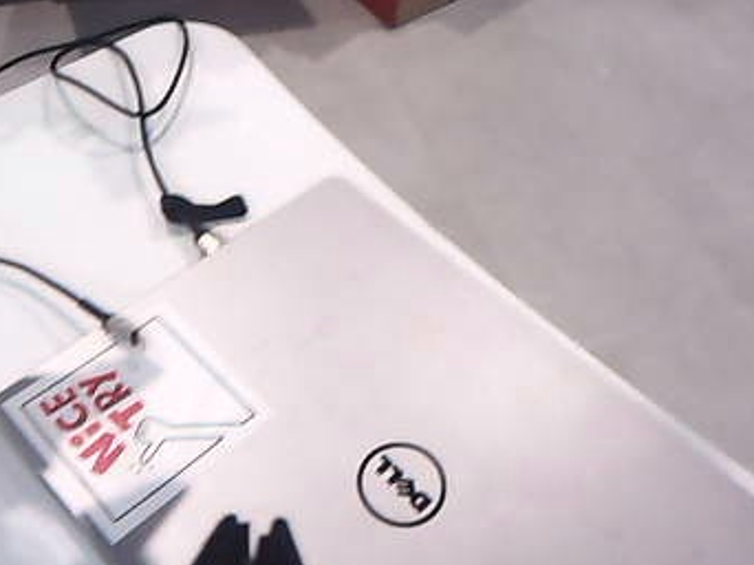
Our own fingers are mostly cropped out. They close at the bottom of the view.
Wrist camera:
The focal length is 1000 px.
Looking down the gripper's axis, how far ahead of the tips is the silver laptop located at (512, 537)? about 22.7 cm
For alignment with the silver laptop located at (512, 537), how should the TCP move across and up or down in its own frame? right 7.3 cm, then down 28.0 cm
